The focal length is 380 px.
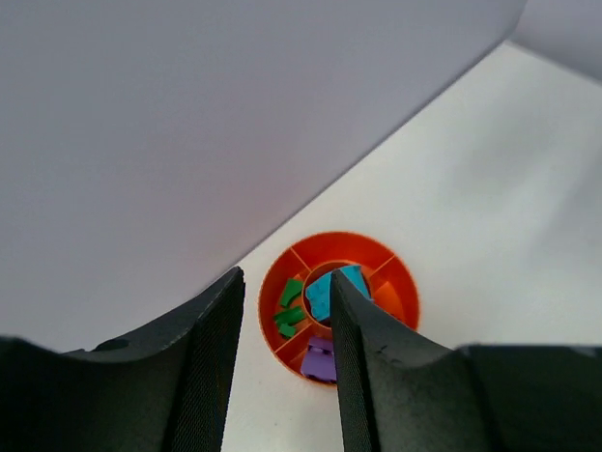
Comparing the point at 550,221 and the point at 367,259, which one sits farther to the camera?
the point at 550,221

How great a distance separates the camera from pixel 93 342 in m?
0.37

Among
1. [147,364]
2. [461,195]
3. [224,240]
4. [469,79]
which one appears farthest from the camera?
[469,79]

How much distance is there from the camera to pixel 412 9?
40.7cm

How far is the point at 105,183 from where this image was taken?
0.27m

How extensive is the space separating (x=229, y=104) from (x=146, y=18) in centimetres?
9.7

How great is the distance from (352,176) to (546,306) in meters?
0.29

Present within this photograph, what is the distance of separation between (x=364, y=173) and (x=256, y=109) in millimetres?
250

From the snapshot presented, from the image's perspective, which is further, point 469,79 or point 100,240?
point 469,79

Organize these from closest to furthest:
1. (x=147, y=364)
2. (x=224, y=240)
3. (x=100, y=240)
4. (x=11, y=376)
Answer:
1. (x=11, y=376)
2. (x=147, y=364)
3. (x=100, y=240)
4. (x=224, y=240)

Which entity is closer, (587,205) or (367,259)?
(367,259)

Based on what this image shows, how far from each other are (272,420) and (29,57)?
0.36 metres

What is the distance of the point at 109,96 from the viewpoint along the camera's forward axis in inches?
9.00

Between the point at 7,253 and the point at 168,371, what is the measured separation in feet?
0.82

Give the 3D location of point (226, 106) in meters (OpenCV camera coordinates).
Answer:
(-0.060, -0.096, 0.305)

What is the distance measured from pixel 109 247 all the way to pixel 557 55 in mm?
780

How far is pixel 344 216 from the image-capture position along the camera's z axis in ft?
1.67

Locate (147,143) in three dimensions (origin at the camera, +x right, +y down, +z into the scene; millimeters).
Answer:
(-111, -60, 272)

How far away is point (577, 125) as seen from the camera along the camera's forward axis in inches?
22.35

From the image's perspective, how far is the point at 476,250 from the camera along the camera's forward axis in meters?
0.47

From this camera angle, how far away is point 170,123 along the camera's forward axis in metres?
0.28

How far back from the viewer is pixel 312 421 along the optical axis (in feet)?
1.26

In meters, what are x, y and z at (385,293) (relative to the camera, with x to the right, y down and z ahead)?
(0.092, 0.074, 0.414)
